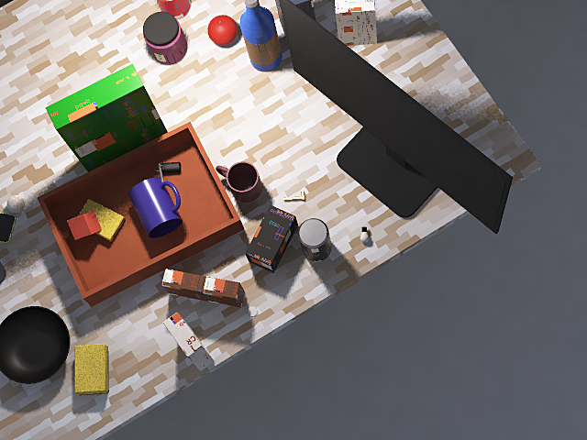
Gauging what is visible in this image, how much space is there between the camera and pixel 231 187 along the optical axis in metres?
2.69

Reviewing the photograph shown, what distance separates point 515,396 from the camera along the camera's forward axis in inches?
131.94

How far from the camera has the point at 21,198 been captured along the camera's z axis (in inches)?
109.27

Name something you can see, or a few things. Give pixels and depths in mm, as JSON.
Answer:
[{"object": "sponge", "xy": [105, 220], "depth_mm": 2744}]

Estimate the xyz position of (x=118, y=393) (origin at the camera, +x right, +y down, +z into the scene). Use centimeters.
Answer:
(-37.8, 37.6, 265.5)

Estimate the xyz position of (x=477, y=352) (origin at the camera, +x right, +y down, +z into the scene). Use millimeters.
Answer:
(509, 367, 3395)

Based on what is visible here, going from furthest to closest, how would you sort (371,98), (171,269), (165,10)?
(165,10), (171,269), (371,98)

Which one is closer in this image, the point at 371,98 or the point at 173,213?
the point at 371,98

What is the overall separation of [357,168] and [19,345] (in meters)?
0.84

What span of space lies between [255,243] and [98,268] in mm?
368

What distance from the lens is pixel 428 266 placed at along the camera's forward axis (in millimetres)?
3477

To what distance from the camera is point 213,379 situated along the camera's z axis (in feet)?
11.28

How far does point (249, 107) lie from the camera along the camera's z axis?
282.2 cm

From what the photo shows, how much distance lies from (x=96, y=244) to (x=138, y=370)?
0.31 meters

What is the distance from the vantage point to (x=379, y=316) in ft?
11.31

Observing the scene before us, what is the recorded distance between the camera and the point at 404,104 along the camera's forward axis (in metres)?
2.34

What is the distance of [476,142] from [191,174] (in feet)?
2.12

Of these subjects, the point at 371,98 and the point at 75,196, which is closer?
the point at 371,98
